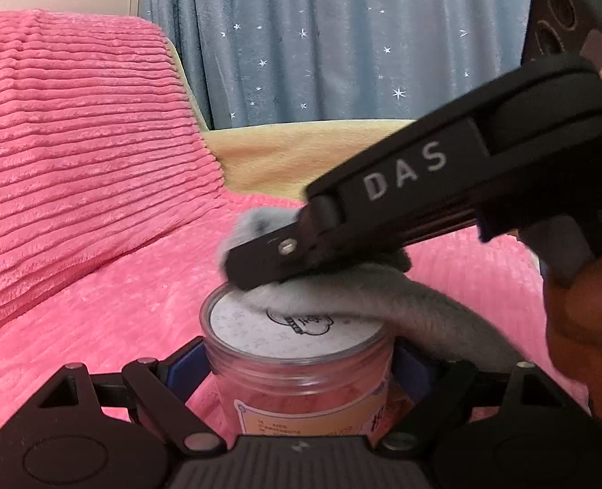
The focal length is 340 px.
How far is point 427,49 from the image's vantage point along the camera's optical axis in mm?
627

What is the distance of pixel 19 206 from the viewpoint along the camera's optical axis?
0.889ft

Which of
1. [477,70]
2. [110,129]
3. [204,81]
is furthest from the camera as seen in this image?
[204,81]

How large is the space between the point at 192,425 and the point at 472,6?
0.834m

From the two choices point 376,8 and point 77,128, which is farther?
point 376,8

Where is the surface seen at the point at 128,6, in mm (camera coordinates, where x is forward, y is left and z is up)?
(686, 483, 681)

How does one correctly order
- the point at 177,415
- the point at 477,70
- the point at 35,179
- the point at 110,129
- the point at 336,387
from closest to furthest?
the point at 177,415, the point at 336,387, the point at 35,179, the point at 110,129, the point at 477,70

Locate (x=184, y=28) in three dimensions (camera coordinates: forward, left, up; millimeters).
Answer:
(637, 268, 507)

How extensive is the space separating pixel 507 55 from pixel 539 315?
2.017ft

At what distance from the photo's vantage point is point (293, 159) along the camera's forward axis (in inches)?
22.75

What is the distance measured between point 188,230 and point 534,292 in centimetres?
46.5

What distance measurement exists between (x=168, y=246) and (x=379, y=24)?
2.124 feet

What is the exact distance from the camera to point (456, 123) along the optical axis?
62 millimetres

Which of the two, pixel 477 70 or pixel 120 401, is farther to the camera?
pixel 477 70

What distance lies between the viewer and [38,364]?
7.86 inches

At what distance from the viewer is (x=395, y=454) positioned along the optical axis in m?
0.055

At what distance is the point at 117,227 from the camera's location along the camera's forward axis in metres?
0.401

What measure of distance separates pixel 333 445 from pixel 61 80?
0.506 m

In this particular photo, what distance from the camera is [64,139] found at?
336 millimetres

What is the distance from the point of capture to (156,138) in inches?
19.74

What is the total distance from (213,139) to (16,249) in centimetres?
43.1

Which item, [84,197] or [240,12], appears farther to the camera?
[240,12]

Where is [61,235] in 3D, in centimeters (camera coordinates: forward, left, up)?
(31.9, 27.5, 1.5)
